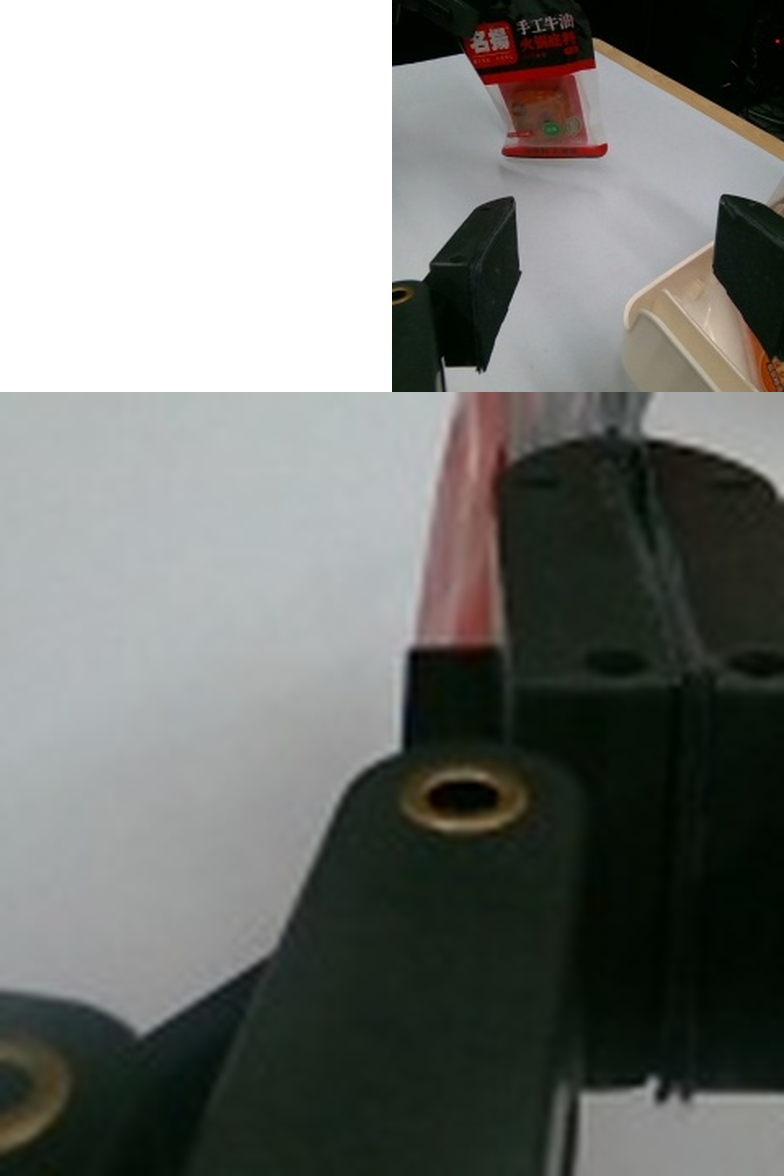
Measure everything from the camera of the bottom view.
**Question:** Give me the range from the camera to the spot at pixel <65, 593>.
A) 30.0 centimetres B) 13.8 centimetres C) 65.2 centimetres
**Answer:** A)

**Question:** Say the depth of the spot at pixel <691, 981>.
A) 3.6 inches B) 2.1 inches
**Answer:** A)

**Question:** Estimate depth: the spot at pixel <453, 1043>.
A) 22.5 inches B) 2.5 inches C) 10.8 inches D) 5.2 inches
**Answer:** B)

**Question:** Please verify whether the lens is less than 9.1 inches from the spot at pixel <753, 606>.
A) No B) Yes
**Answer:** B)

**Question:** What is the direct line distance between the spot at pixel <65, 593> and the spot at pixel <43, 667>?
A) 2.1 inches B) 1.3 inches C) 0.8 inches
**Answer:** C)

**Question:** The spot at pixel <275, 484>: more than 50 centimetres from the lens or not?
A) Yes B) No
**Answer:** B)

